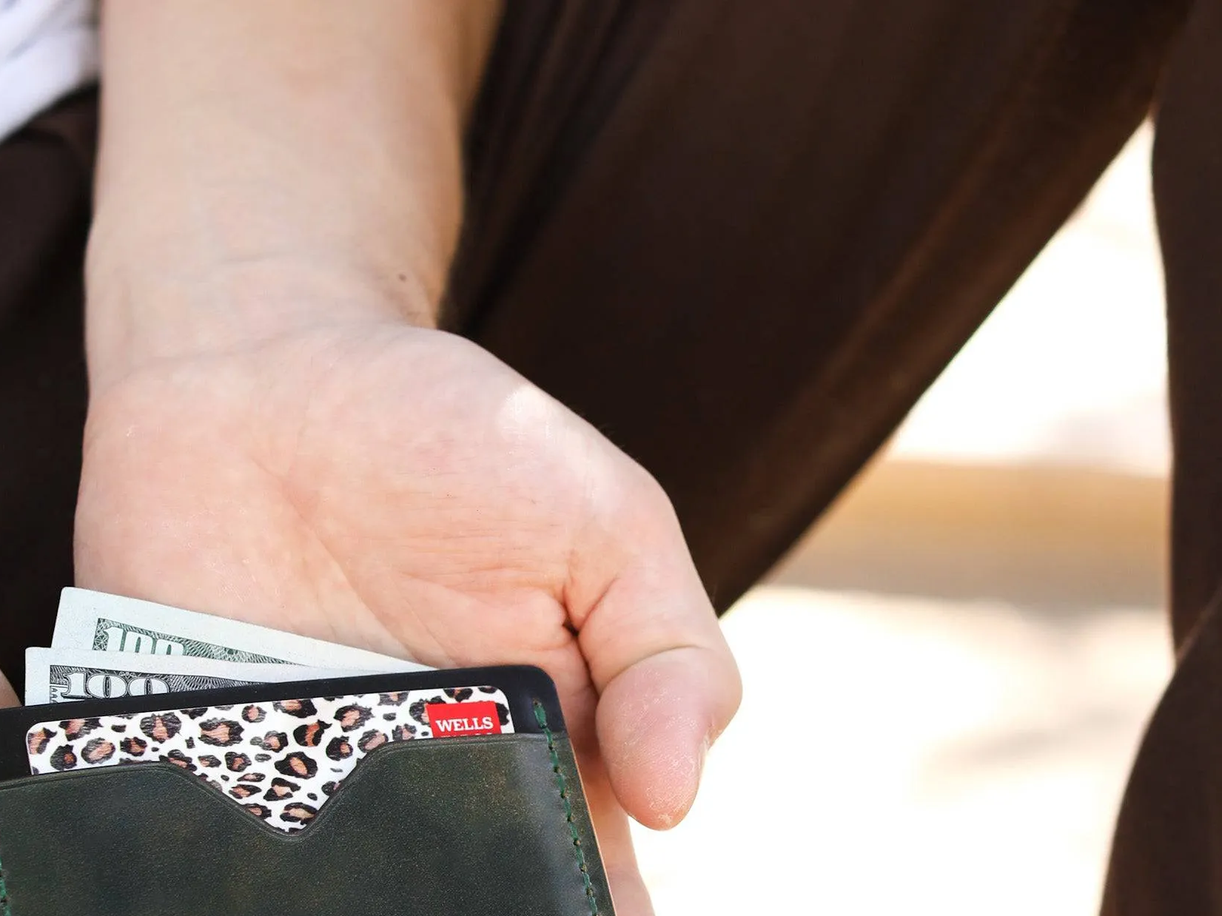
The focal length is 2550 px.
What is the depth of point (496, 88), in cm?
55.0
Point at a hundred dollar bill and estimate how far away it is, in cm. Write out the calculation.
Position in the image: (196, 635)
Opposite edges: (60, 617), (423, 666)
Size in the image = sqrt((423 - 60)^2 + (666 - 617)^2) = 366 px
Actual size ≈ 6.4 cm
Distance = focal length * actual size / size in the image = 2550 * 6.4 / 366 = 44.6 cm
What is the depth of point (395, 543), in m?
0.46
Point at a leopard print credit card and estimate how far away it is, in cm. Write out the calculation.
Position in the image: (269, 744)
Opposite edges: (28, 758), (510, 726)
Size in the image = sqrt((510 - 28)^2 + (758 - 726)^2) = 483 px
Actual size ≈ 7.8 cm
Distance = focal length * actual size / size in the image = 2550 * 7.8 / 483 = 41.2 cm
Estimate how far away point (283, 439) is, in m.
0.47
